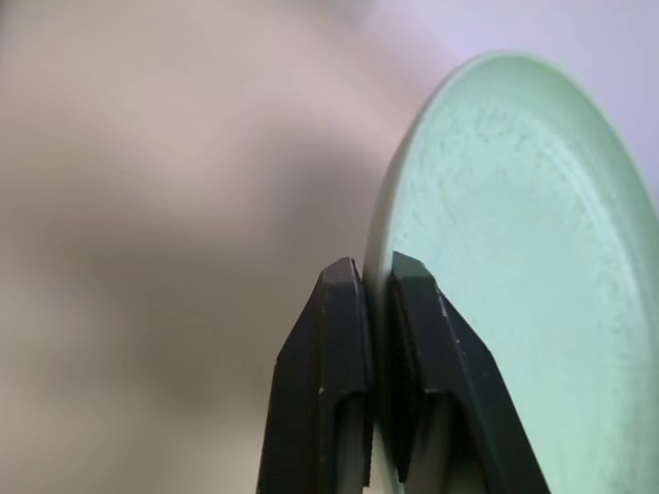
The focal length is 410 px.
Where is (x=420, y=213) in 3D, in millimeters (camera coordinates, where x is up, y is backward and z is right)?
(10, -124, 29)

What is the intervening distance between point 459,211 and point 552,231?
0.063 metres

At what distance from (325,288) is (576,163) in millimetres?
164

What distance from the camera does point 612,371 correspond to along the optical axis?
17.6 centimetres

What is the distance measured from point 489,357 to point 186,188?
0.493 feet

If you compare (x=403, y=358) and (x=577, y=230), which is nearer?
(x=403, y=358)

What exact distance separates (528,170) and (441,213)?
63 millimetres

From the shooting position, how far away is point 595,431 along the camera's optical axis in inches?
6.30

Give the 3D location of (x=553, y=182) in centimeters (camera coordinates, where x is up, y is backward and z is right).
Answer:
(2.8, -17.7, 10.0)

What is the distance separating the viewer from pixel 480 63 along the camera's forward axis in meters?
0.141

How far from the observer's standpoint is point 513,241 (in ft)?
0.511

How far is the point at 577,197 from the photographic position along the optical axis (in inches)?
7.29

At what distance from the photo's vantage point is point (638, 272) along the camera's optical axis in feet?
0.635

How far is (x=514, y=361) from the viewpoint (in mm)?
143

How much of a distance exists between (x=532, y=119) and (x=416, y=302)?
0.431 feet

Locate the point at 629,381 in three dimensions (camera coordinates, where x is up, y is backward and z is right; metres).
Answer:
(-0.059, -0.177, 0.134)

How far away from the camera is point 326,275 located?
8.1 cm

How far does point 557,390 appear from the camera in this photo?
155 mm

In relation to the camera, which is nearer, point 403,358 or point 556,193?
point 403,358

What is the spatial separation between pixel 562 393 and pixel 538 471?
123 millimetres
